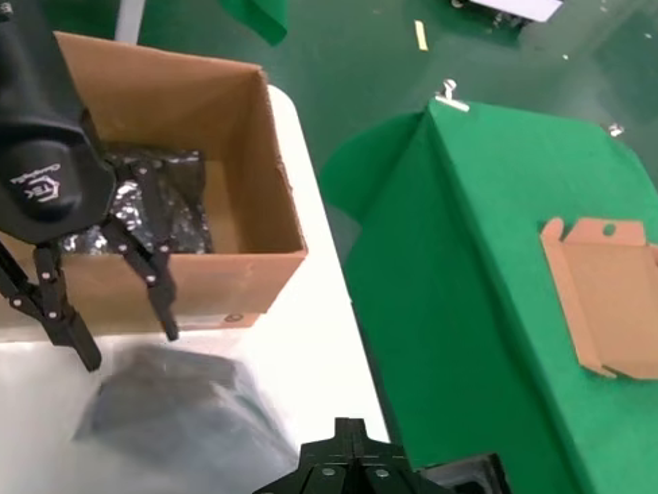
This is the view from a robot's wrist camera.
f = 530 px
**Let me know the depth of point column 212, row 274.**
17.8 in

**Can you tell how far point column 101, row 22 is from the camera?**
70.2 in

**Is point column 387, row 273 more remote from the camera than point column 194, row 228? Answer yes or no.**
Yes

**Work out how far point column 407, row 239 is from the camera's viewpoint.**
41.5 in

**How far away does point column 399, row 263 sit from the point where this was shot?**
42.7 in

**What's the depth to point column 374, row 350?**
46.3 in

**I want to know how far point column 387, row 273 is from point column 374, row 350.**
7.2 in

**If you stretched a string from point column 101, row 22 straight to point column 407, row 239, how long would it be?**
55.6 in

